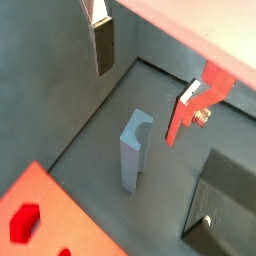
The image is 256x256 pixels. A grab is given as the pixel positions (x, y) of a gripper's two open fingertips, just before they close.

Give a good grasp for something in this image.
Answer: [[117, 132], [153, 161]]

